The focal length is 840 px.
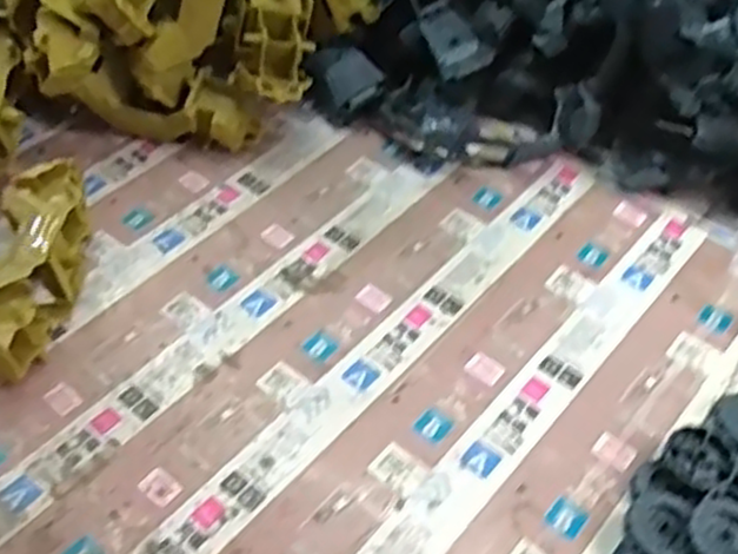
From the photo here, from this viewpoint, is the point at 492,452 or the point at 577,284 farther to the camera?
the point at 577,284

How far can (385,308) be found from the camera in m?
0.584

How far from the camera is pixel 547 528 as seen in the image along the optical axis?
1.541 ft

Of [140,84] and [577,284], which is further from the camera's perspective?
[140,84]

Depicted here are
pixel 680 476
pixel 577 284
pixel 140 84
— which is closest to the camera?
pixel 680 476

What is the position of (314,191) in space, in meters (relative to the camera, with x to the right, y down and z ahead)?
(-0.043, -0.067, 0.668)

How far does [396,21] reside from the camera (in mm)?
706

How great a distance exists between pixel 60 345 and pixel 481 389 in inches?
11.07

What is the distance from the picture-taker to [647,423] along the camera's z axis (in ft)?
1.685

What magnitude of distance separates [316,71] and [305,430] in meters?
0.329

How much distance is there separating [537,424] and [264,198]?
283mm

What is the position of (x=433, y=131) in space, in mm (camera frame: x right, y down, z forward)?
(50, -112, 648)

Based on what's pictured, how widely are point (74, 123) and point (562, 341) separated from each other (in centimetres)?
46.1

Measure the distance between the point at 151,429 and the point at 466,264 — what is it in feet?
0.803

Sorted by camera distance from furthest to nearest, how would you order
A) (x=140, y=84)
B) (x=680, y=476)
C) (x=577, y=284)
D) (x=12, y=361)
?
1. (x=140, y=84)
2. (x=577, y=284)
3. (x=12, y=361)
4. (x=680, y=476)

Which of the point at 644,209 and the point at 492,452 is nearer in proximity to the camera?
the point at 492,452

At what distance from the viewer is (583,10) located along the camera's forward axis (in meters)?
0.637

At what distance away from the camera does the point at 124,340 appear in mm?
572

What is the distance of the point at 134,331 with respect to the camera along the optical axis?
22.70 inches

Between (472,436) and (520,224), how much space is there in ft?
0.631

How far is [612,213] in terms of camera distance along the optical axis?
2.089ft

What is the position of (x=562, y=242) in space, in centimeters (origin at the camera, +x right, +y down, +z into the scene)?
(14.3, -2.6, 62.1)

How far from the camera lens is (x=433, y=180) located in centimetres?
67.3
